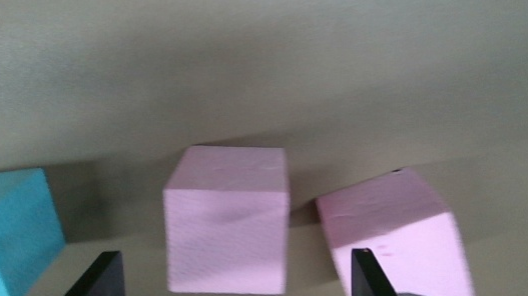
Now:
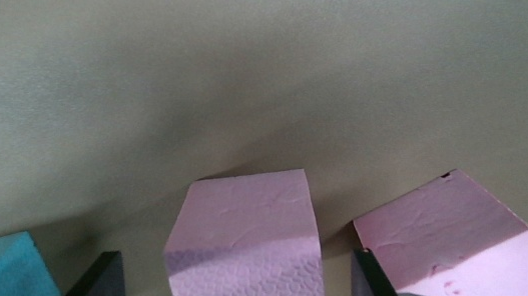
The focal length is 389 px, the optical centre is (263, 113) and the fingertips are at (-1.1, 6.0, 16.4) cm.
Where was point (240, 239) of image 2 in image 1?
[226, 187]
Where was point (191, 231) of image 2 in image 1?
[187, 179]
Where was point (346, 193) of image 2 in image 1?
[315, 173]
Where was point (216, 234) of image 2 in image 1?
[207, 182]
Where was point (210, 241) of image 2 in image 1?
[202, 186]
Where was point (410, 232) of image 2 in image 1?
[361, 208]
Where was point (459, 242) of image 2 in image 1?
[395, 217]
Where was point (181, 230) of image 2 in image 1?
[178, 177]
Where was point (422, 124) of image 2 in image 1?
[384, 125]
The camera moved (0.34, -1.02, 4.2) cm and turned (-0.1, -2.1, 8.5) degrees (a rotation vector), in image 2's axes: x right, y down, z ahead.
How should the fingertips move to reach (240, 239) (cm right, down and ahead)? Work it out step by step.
Match in image 1: (226, 187)
Lens distortion: small
Corrected for the turn = (226, 187) rotated by (0.1, 2.1, -8.5) degrees = (252, 190)
Disparity in y = 190 − 239 = -49 px
Pixels from centre = 190 − 113 = 77 px
Depth = (focal length × move down − pixels from centre × move ahead) / disparity = (389 × (-1.02) − 77 × 4.2) / (-49) = (-396.78 − 323.4) / (-49) = -720.18 / (-49) = 14.7 cm
Right of the camera = (x − centre x) × depth / focal length = (240 − 263) × 14.7 / 389 = -0.9 cm
Down from the camera = (y − centre y) × depth / focal length = (239 − 113) × 14.7 / 389 = 4.8 cm
From the fingertips = (right, down, depth) − fingertips = (-0.9, 4.8, 14.7) − (-1.1, 6.0, 16.4) = (0.2, -1.2, -1.7) cm
Would the fingertips close on that exact spot? maybe
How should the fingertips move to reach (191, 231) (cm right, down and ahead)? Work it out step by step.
Match in image 1: (187, 179)
Lens distortion: small
Corrected for the turn = (187, 179) rotated by (0.1, 2.1, -8.5) degrees = (212, 187)
Disparity in y = 187 − 231 = -44 px
Pixels from centre = 187 − 113 = 74 px
Depth = (focal length × move down − pixels from centre × move ahead) / disparity = (389 × (-1.02) − 74 × 4.2) / (-44) = (-396.78 − 310.8) / (-44) = -707.58 / (-44) = 16.1 cm
Right of the camera = (x − centre x) × depth / focal length = (191 − 263) × 16.1 / 389 = -3.0 cm
Down from the camera = (y − centre y) × depth / focal length = (231 − 113) × 16.1 / 389 = 4.9 cm
From the fingertips = (right, down, depth) − fingertips = (-3.0, 4.9, 16.1) − (-1.1, 6.0, 16.4) = (-1.9, -1.1, -0.3) cm
Would the fingertips close on that exact spot? maybe
